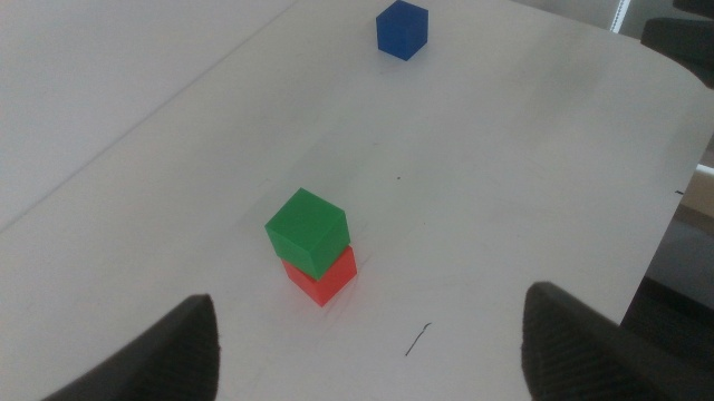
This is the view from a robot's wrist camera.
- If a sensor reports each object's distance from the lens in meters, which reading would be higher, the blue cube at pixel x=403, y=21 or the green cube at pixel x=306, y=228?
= the blue cube
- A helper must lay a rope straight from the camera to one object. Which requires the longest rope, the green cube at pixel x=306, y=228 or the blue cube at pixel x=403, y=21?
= the blue cube
